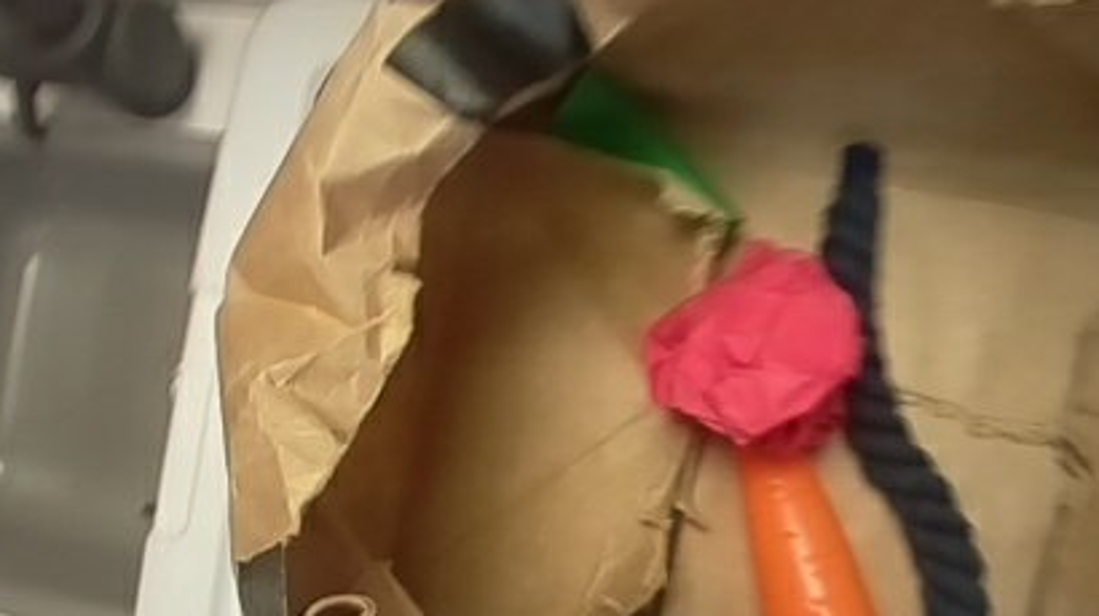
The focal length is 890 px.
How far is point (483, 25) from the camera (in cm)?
17.1
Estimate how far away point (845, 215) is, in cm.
24.7
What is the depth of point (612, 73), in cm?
25.1
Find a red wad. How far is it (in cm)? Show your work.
Position in the image: (759, 349)
Edge pixels: (715, 432), (811, 255)
Apparent span = √((811 - 715)² + (432 - 255)²) = 201 px
Real span ≈ 4.8 cm
Depth = focal length × real span / apparent span = 890 × 4.8 / 201 = 21.3 cm
